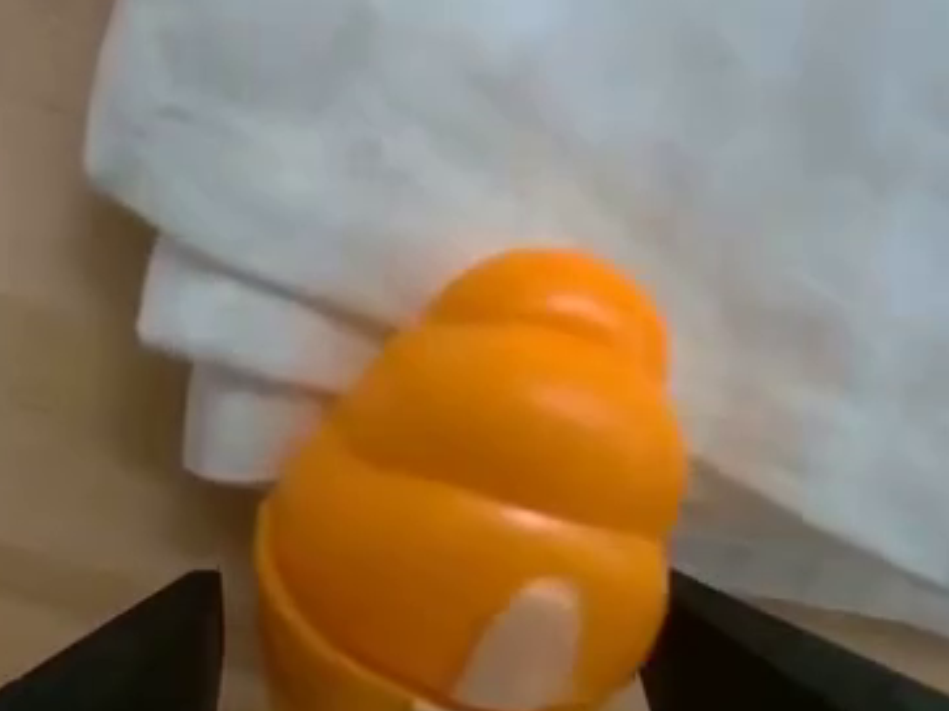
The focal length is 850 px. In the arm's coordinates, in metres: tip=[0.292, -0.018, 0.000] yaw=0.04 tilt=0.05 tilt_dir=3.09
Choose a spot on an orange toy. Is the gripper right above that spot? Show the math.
Orange toy: pixel (471, 521)
Going straight down, the gripper lands at: (441, 602)
Error right in the image ≈ 0.001 m
Error up in the image ≈ 0.023 m
Image right, in the arm's axes = (cos(yaw), sin(yaw)) = (cos(0.04), sin(0.04)) = (0.999, 0.040)
Image up, in the arm's axes = (-sin(yaw), cos(yaw)) = (-0.040, 0.999)
Move = error right × image right + error up × image up = 0.001 × (0.999, 0.040) + 0.023 × (-0.040, 0.999) = (0.000, 0.023) m
New position = tip + move = (0.292, -0.018) + (0.000, 0.023) = (0.292, 0.005) m
Distance to move = √(0.000² + 0.023²) = 0.023 m
Lined up (within 0.02 m)? 0.023 ≥ 0.02, so no
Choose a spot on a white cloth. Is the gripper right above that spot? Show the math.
White cloth: pixel (762, 226)
Going straight down, the gripper lands at: (441, 602)
Error right in the image ≈ 0.034 m
Error up in the image ≈ 0.047 m
Image right, in the arm's axes = (cos(yaw), sin(yaw)) = (cos(0.04), sin(0.04)) = (0.999, 0.040)
Image up, in the arm's axes = (-sin(yaw), cos(yaw)) = (-0.040, 0.999)
Move = error right × image right + error up × image up = 0.034 × (0.999, 0.040) + 0.047 × (-0.040, 0.999) = (0.032, 0.048) m
New position = tip + move = (0.292, -0.018) + (0.032, 0.048) = (0.324, 0.030) m
Distance to move = √(0.032² + 0.048²) = 0.058 m
Lined up (within 0.02 m)? 0.058 ≥ 0.02, so no
